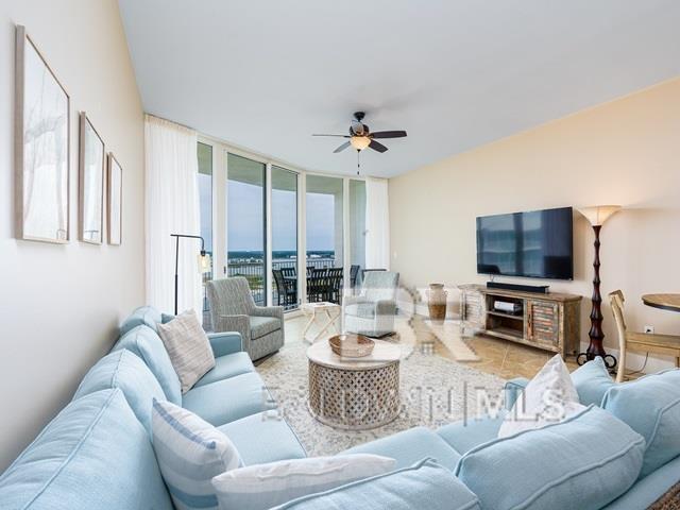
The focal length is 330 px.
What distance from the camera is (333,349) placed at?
8.21ft

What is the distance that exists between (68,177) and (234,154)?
3.84 m

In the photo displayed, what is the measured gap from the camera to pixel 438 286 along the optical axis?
5449 mm

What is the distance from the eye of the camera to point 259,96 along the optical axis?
10.5ft

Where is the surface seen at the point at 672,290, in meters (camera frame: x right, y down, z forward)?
(3.18, 0.34, 3.13)

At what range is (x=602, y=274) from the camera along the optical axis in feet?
11.8

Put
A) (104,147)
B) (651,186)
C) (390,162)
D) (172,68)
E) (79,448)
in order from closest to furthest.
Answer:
(79,448) < (104,147) < (172,68) < (651,186) < (390,162)

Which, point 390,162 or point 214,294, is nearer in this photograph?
point 214,294

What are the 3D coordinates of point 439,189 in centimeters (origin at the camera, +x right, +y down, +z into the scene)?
(174, -114, 570)

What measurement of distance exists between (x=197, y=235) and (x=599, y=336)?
15.4 feet

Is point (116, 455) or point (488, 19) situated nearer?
point (116, 455)

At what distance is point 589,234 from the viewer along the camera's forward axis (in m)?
3.72

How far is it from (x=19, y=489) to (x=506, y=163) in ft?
17.2

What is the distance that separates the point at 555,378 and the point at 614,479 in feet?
1.63

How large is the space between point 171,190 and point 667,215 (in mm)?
5227

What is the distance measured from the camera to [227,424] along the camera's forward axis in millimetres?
1522

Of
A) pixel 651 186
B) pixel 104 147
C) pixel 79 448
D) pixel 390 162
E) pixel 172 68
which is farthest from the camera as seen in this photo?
pixel 390 162

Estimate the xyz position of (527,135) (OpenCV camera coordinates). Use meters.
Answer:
(2.48, -1.58, 4.31)

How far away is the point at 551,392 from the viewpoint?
109 cm

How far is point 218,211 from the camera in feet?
15.1

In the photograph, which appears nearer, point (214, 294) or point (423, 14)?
point (423, 14)

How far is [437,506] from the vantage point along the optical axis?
539 mm

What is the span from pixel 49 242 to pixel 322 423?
1936 millimetres
